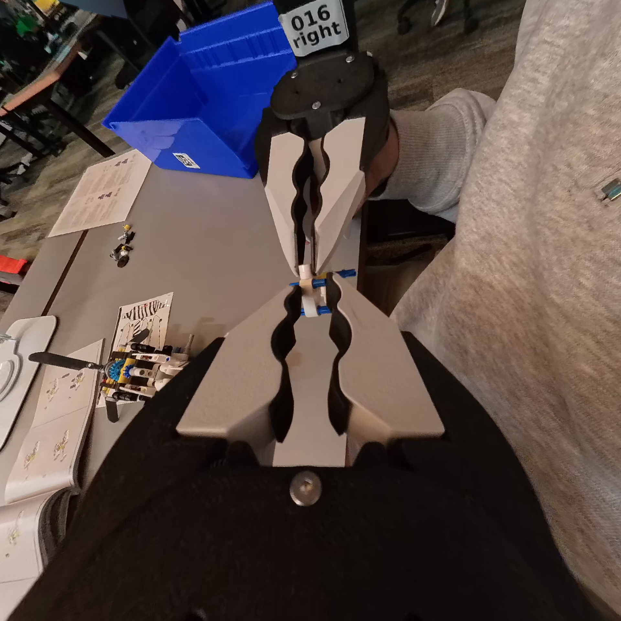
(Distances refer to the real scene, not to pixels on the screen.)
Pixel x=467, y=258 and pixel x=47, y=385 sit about 56.3 cm from each other.
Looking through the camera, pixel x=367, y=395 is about 7.3 cm away.
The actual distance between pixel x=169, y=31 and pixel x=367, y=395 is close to 269.3 cm.
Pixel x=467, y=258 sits 16.4 cm from the camera.
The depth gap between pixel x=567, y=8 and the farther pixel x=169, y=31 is 161.8 cm.
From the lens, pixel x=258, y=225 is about 34.7 cm away.
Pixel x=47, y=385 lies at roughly 39.2 cm from the camera.
